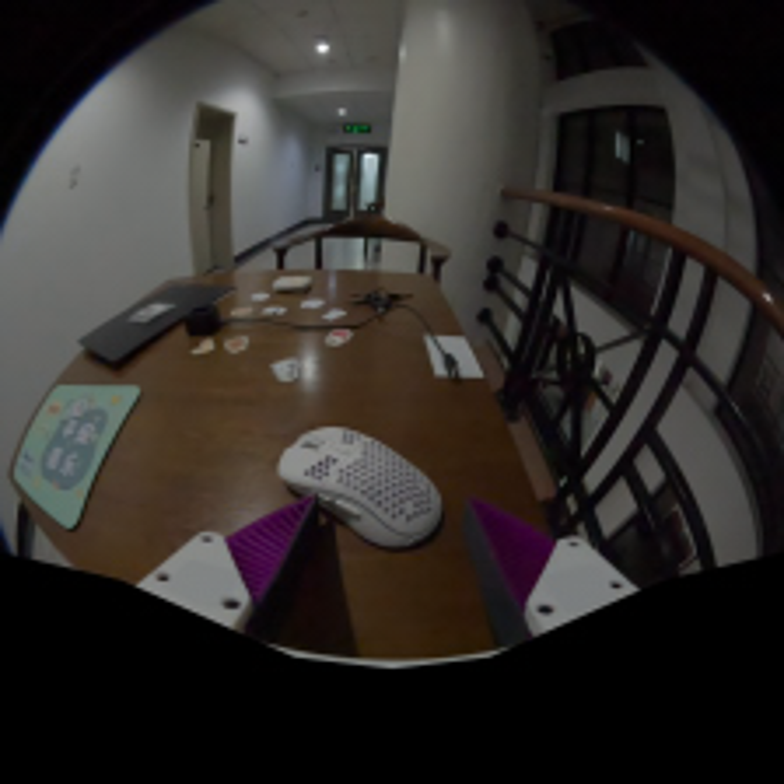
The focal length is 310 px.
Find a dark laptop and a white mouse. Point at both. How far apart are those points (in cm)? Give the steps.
Dark laptop: pixel (138, 337), depth ≈ 35.1 cm
White mouse: pixel (355, 477), depth ≈ 18.5 cm
Offset in the image plane ≈ 40.6 cm
Depth offset = 35.1 - 18.5 = 16.6 cm
Total distance = sqrt(offset in the image plane^2 + depth offset^2) = sqrt(40.6^2 + 16.6^2) = 43.9 cm
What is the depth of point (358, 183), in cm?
535.8
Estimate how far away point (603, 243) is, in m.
3.265
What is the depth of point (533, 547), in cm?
9.3
